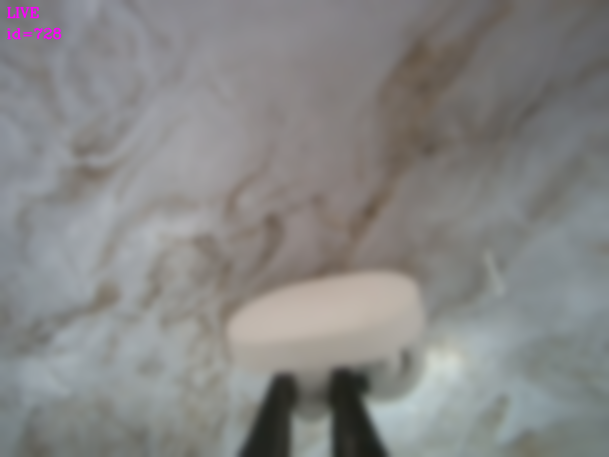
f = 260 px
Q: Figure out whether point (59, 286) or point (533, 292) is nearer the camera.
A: That's point (533, 292).
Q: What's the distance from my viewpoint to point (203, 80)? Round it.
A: It's roughly 11 cm from the lens.
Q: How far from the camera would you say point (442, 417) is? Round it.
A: Roughly 11 cm.
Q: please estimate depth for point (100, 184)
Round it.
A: 14 cm or so.
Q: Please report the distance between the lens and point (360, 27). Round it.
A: Looks like 10 cm.
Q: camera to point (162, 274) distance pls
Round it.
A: 13 cm from the camera.
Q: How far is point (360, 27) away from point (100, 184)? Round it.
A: 14 cm
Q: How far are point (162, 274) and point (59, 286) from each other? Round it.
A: Looks like 7 cm.
